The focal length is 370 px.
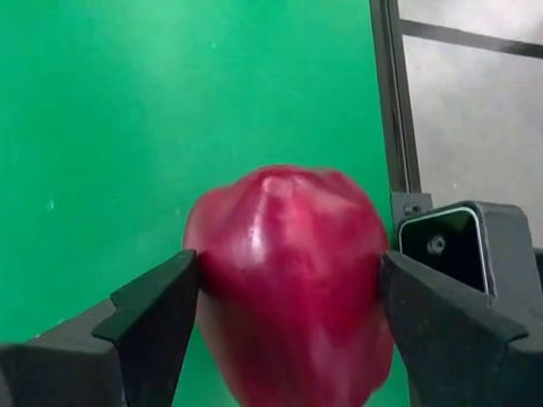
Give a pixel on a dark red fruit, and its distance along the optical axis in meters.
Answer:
(290, 277), 0.092 meters

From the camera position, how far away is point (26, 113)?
0.125 metres

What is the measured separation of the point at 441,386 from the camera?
77mm

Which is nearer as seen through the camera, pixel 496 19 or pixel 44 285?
pixel 44 285

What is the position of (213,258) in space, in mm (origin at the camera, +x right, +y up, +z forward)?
(-16, -15, 99)

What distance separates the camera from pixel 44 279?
118 mm

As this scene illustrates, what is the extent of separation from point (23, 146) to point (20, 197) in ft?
0.059

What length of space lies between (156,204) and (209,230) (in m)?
0.036

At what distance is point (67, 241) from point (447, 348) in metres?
0.116

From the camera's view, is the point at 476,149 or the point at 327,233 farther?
the point at 476,149

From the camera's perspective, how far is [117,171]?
12.9 cm

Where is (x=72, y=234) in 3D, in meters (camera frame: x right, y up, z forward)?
(-0.068, -0.011, 0.122)

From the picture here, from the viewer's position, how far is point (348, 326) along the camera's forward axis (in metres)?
0.095

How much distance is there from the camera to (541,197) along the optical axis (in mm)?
1206

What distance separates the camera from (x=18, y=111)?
12.5 centimetres

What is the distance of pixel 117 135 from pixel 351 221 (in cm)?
8.9

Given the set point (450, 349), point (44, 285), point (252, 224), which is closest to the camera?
point (450, 349)

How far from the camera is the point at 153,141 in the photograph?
13.4 centimetres
